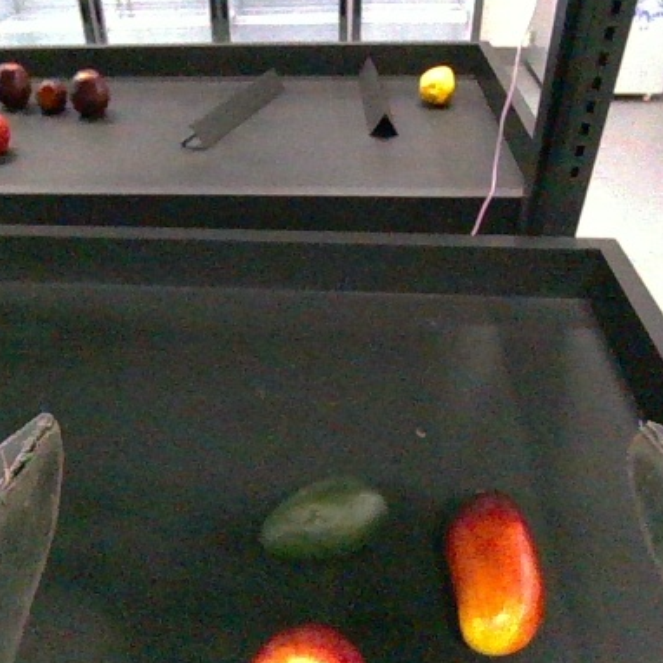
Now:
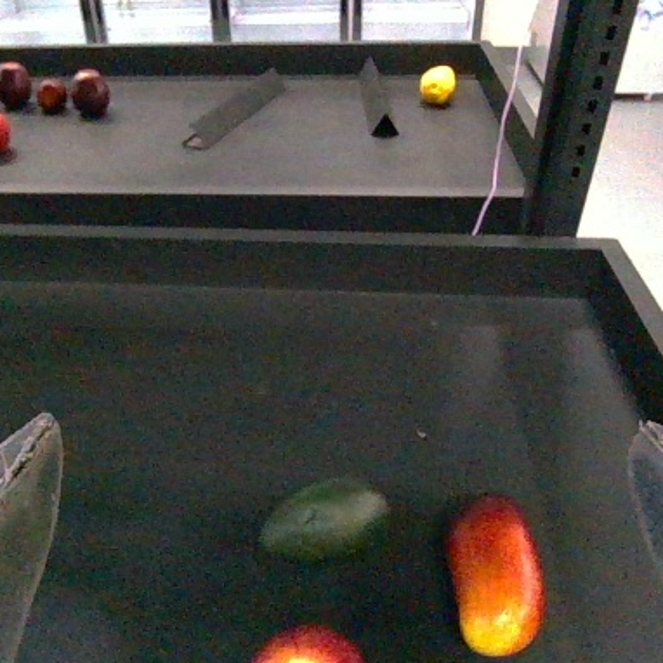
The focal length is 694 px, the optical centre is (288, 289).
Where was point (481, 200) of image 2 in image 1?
[480, 200]
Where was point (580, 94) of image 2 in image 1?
[579, 95]
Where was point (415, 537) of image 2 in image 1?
[414, 536]
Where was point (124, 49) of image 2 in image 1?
[123, 50]
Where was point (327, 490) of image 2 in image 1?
[326, 489]
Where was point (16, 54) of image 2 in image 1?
[15, 55]
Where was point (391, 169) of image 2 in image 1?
[390, 169]
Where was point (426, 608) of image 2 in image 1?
[425, 607]
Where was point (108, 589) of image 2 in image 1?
[108, 588]
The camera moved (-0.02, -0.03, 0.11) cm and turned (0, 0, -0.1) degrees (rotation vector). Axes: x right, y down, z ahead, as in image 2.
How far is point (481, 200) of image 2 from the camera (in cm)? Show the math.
In image 1: (480, 200)
Lens distortion: small
Without the rotation = (480, 200) rotated by (0, 0, 0.1) degrees = (480, 200)
Parallax in x = 480 - 481 = -1 px, too small to triangulate
Depth ≈ 86.4 cm
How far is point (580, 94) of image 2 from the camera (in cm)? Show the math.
In image 1: (579, 95)
Lens distortion: small
Without the rotation = (579, 95) rotated by (0, 0, 0.1) degrees = (579, 96)
Parallax in y = 96 - 94 = 2 px, too small to triangulate
Depth ≈ 69.7 cm
